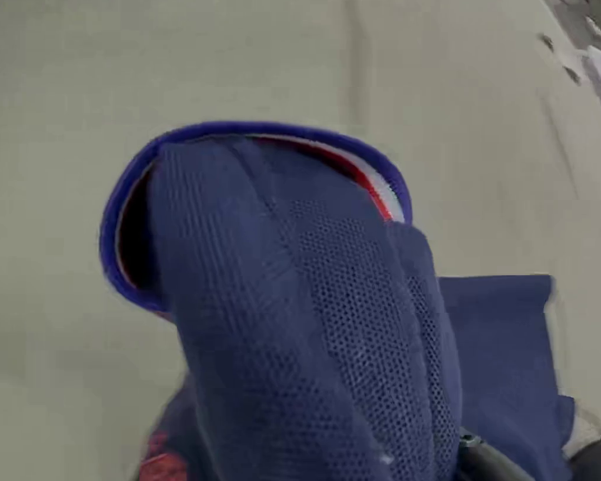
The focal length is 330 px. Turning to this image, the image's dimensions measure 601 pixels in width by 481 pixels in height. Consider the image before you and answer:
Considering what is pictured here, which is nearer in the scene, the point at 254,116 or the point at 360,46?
the point at 254,116

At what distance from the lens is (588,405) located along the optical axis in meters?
0.263

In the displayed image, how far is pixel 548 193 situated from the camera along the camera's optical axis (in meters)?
0.355

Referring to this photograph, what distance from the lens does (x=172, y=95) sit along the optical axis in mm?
313

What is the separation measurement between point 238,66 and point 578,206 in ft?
1.598

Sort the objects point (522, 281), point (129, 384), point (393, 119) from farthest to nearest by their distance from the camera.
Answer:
point (393, 119) > point (522, 281) > point (129, 384)

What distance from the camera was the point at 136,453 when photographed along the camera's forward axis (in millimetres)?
206

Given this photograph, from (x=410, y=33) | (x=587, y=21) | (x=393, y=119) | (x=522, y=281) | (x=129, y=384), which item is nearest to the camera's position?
(x=129, y=384)

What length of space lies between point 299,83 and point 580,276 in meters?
0.419

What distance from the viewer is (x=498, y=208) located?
0.328 m

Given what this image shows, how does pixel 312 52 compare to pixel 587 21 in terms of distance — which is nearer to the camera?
pixel 312 52

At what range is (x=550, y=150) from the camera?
387 millimetres

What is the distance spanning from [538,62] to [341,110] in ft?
1.553

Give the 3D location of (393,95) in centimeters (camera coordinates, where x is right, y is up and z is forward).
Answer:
(9.8, 17.0, 35.5)

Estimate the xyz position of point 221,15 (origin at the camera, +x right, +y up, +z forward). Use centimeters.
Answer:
(-11.7, 27.6, 36.1)

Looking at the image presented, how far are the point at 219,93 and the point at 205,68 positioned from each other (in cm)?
4.3

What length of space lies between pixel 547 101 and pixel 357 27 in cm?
34.7

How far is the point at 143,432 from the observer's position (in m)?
0.214

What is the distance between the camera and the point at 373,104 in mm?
345

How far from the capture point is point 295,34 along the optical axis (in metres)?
0.365

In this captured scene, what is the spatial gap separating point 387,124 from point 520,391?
0.313 m

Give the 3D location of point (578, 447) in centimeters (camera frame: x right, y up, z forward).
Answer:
(31.7, -25.0, 24.4)
